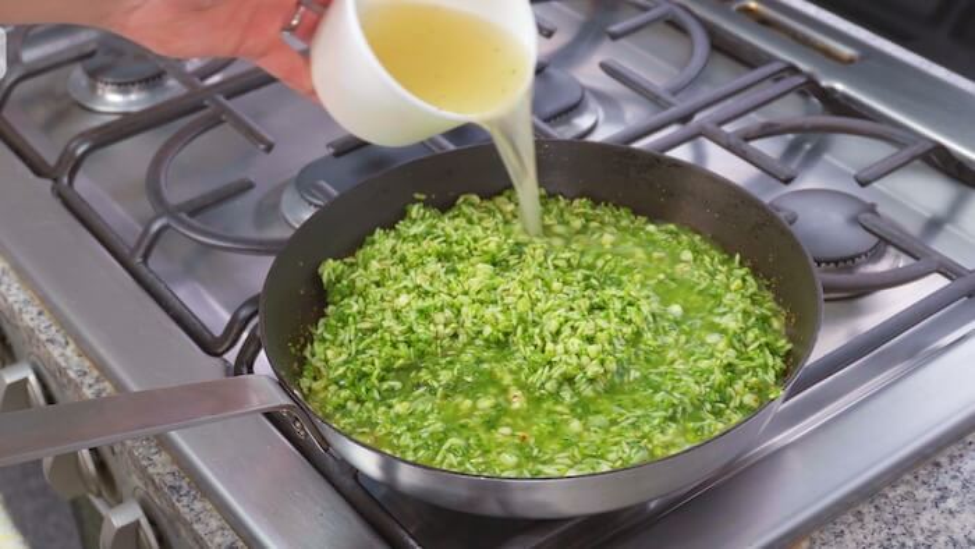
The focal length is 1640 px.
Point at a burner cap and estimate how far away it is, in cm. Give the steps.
Pixel: (120, 78)
Edges: (68, 77), (180, 88)
Size in the image = sqrt((180 - 68)^2 + (88 - 77)^2) = 113 px
Actual size: about 7.1 cm
Depth = focal length * actual size / size in the image = 1640 * 7.1 / 113 = 103.0 cm
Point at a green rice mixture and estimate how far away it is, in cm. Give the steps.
Pixel: (539, 339)
Edges: (314, 339), (786, 339)
Size in the image = 786 - 314 = 472 px
Actual size: about 23.7 cm
Depth = focal length * actual size / size in the image = 1640 * 23.7 / 472 = 82.3 cm
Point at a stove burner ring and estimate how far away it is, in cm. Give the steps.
Pixel: (830, 226)
Edges: (780, 195), (875, 255)
Size in the image = sqrt((875 - 780)^2 + (255 - 195)^2) = 112 px
Actual size: about 6.2 cm
Depth = focal length * actual size / size in the image = 1640 * 6.2 / 112 = 90.8 cm
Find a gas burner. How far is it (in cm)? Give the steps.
Pixel: (337, 177)
Edges: (280, 205), (422, 145)
Size in the image = sqrt((422 - 280)^2 + (205 - 145)^2) = 154 px
Actual size: about 9.0 cm
Depth = focal length * actual size / size in the image = 1640 * 9.0 / 154 = 95.8 cm
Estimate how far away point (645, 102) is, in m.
1.031
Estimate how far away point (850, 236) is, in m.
0.893
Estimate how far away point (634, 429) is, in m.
0.775
